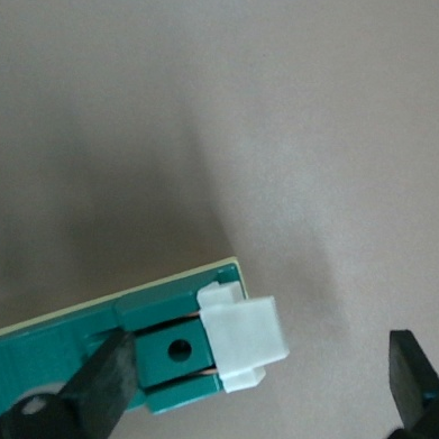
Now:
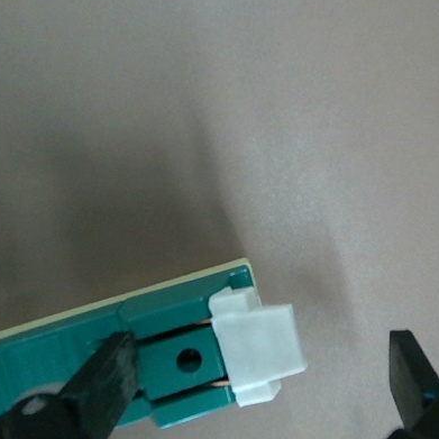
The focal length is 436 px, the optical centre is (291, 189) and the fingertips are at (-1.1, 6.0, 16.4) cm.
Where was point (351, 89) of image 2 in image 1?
[333, 96]
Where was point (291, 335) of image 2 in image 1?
[273, 324]
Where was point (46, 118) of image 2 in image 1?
[45, 127]
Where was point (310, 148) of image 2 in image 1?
[294, 153]
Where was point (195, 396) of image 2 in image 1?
[186, 383]
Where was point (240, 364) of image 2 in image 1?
[227, 353]
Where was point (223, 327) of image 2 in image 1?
[211, 318]
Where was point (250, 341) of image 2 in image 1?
[236, 331]
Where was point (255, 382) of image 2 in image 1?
[240, 369]
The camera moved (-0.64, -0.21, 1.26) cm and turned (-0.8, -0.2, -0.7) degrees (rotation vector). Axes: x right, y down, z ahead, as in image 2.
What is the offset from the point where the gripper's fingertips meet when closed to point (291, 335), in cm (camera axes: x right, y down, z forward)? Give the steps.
Same point in image 1: (273, 324)
Lens distortion: small
With the camera's turn undone = (273, 324) rotated by (0.8, 0.2, 0.7) degrees = (273, 317)
Shift in x = 273 - 291 = -18 px
Pixels from centre = 273 - 291 = -18 px
Depth = (focal length · move right - pixels from centre · move ahead) / shift = (436 · (-0.64) - (-18) · 1.26) / (-18) = (-279.04 - (-22.68)) / (-18) = -256.36 / (-18) = 14.2 cm
Right of the camera = (x - centre x) · depth / focal length = (291 - 291) · 14.2 / 436 = 0.0 cm
Down from the camera = (y - centre y) · depth / focal length = (335 - 189) · 14.2 / 436 = 4.8 cm
From the fingertips = (right, down, depth) - fingertips = (0.0, 4.8, 14.2) - (-1.1, 6.0, 16.4) = (1.1, -1.2, -2.2) cm
Would closing now pinch that exact spot? maybe
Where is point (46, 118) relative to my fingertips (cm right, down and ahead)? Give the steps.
Same point in image 1: (45, 127)
Lens distortion: small
With the camera's turn undone = (45, 127) rotated by (0.8, 0.2, 0.7) degrees = (47, 118)
Shift in x = 47 - 46 = 1 px, too small to triangulate
Depth by eye ≈ 19.0 cm
Right of the camera = (x - centre x) · depth / focal length = (46 - 291) · 19.0 / 436 = -10.7 cm
Down from the camera = (y - centre y) · depth / focal length = (118 - 189) · 19.0 / 436 = -3.1 cm
From the fingertips = (right, down, depth) - fingertips = (-10.7, -3.1, 19.0) - (-1.1, 6.0, 16.4) = (-9.6, -9.1, 2.6) cm
Would closing now pinch that exact spot? no
